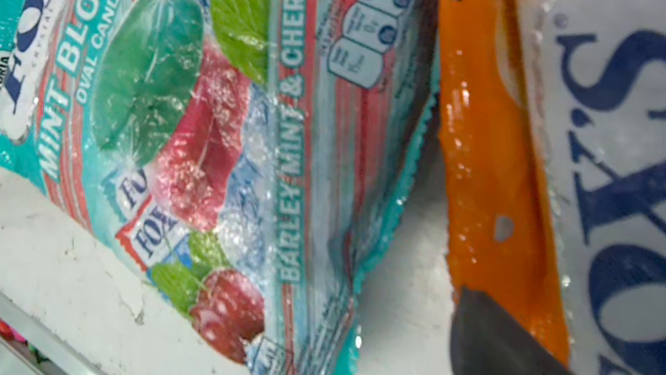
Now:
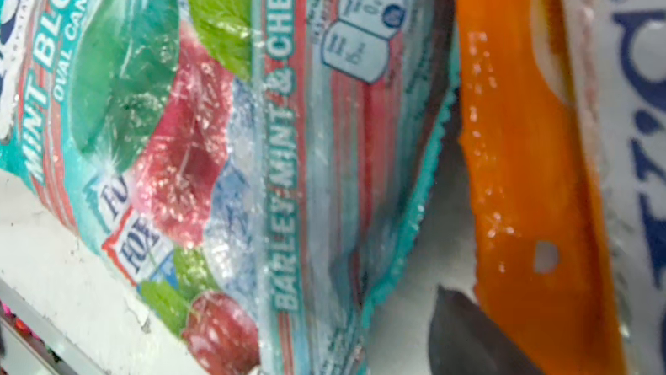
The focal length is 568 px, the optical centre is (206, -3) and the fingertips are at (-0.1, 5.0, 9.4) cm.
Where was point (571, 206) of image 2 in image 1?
[523, 186]
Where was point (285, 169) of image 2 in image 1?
[293, 160]
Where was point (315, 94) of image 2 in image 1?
[321, 97]
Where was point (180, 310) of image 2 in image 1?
[191, 288]
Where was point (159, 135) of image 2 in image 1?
[180, 132]
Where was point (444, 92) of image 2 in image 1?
[426, 96]
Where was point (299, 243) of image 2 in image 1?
[303, 222]
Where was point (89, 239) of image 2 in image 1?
[102, 230]
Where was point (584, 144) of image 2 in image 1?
[534, 137]
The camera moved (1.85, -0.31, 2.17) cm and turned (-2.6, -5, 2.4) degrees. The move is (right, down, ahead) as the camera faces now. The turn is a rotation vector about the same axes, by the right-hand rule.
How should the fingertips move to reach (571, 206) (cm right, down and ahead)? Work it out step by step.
Match in image 1: (523, 186)
Lens distortion: small
Corrected for the turn = (523, 186) rotated by (2.6, 5, -2.4) degrees = (594, 152)
Shift in y = 152 - 206 = -54 px
Pixels from centre = 152 - (-3) = 155 px
Depth = (focal length · move down - pixels from centre · move ahead) / shift = (568 · (-0.31) - 155 · 2.17) / (-54) = (-176.08 - 336.35) / (-54) = -512.43 / (-54) = 9.5 cm
Right of the camera ≈ 6.1 cm
Down from the camera ≈ 3.3 cm
Offset = (right, down, depth) - fingertips = (6.1, 3.3, 9.5) - (-0.1, 5.0, 9.4) = (6.2, -1.7, 0.1) cm
Would the fingertips close on that exact spot? no
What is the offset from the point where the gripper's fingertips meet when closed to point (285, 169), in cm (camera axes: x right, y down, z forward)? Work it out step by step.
Match in image 1: (293, 160)
Lens distortion: small
Corrected for the turn = (293, 160) rotated by (2.6, 5, -2.4) degrees = (350, 130)
Shift in x = 350 - 285 = 65 px
Pixels from centre = 350 - 206 = 144 px
Depth = (focal length · move right - pixels from centre · move ahead) / shift = (568 · 1.85 - 144 · 2.17) / 65 = (1050.8 - 312.48) / 65 = 738.32 / 65 = 11.4 cm
Right of the camera ≈ 1.6 cm
Down from the camera ≈ 3.2 cm
Offset = (right, down, depth) - fingertips = (1.6, 3.2, 11.4) - (-0.1, 5.0, 9.4) = (1.7, -1.8, 2.0) cm
Would the fingertips close on that exact spot? no
